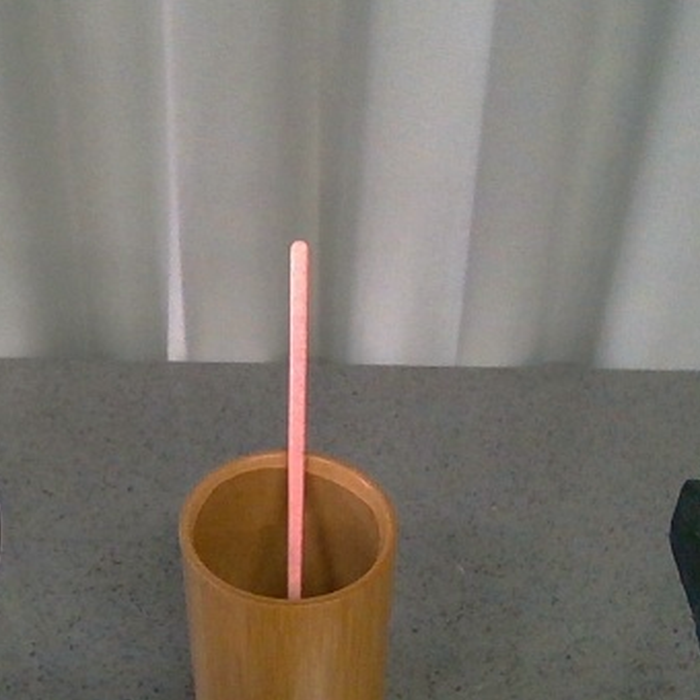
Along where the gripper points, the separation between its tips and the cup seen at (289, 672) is 11.6cm.
